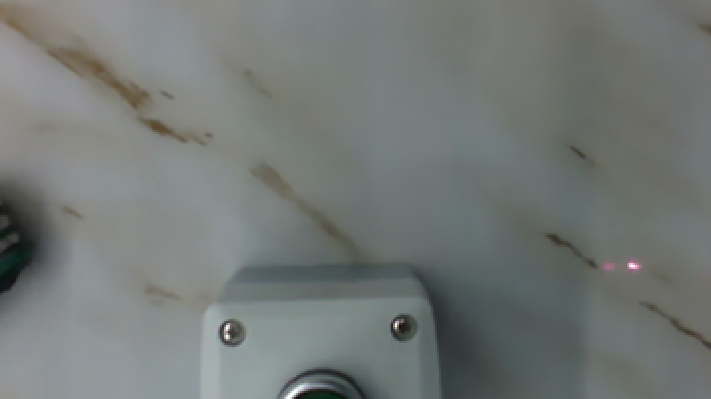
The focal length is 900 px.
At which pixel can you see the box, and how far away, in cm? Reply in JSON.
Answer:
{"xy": [316, 338], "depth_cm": 26.0}

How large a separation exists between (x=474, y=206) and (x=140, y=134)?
0.412 ft

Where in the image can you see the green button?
(316, 396)

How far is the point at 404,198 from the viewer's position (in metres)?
0.332

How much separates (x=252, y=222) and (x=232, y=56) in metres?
0.061

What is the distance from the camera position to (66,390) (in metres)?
0.336

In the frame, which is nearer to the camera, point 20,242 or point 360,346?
point 360,346

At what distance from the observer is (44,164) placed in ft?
1.082

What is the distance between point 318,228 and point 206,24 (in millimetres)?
85

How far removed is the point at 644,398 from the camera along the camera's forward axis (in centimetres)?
33.9

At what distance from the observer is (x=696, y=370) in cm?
33.9

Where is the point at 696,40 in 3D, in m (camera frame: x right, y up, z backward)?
(0.122, 0.057, -0.330)

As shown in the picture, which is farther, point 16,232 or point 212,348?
point 16,232

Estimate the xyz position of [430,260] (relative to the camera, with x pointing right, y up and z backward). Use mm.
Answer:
(28, -22, -334)

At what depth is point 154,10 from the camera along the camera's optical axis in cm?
32.6

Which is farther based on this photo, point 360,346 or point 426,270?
point 426,270

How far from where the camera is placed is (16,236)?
323mm

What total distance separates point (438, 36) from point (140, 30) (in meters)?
0.109

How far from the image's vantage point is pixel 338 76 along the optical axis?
32.9cm
